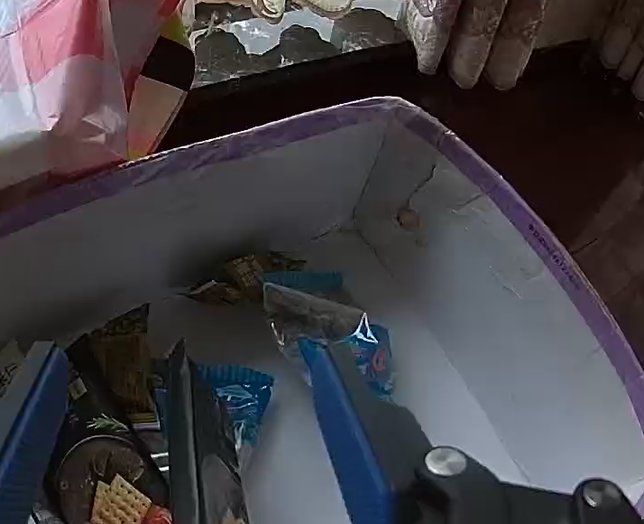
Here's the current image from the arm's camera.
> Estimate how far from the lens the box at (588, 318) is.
about 9.7 inches
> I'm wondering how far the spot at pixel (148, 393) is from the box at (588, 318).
about 8.7 inches
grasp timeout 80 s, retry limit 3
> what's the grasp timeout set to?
80 s
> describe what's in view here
A gripper with blue and black fingers reaches into a white box with a purple rim holding a few snack packets, with a pink and white plastic bag and draped fabric beyond it on a dark floor.
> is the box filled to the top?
No, much of its white bottom is bare.
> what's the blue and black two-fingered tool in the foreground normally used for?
It's a gripper, used for grasping and picking things up.
